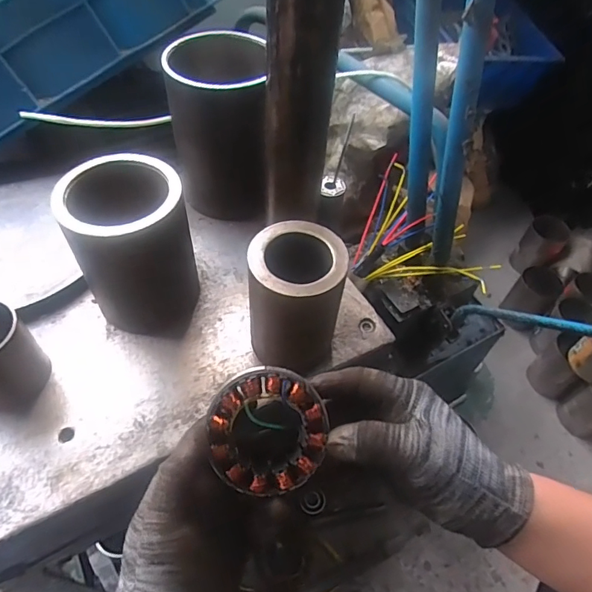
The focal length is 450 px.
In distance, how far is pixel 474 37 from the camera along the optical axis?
427mm

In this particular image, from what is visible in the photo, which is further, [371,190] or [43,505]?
[371,190]

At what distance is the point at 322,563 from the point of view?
2.439 ft

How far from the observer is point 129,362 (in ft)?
1.549

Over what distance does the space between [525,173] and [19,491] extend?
1418 mm

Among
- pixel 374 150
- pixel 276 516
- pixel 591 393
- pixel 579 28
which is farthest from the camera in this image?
pixel 579 28

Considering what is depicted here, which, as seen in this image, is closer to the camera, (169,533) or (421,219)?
(169,533)

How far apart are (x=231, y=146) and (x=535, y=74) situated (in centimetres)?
95.3

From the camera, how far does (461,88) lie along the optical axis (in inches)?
18.41

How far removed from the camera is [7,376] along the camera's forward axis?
0.405 meters

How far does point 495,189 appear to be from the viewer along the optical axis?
4.306 feet

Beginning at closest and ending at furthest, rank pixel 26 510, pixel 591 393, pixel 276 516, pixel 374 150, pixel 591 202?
pixel 276 516 → pixel 26 510 → pixel 374 150 → pixel 591 393 → pixel 591 202

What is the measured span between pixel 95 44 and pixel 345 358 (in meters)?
0.501

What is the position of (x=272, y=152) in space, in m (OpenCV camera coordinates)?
(-0.024, -0.150, 0.475)

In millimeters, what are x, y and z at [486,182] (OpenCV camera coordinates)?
(529, -313, 1253)

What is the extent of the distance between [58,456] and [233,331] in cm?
20.1

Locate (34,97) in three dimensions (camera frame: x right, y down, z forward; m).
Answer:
(-0.329, -0.249, 0.569)

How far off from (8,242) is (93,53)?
261 mm

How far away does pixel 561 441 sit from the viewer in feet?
3.013

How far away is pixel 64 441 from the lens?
0.417 m

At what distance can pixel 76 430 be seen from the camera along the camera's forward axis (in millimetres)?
423

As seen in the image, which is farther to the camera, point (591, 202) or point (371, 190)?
point (591, 202)

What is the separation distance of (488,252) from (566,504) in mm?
1048
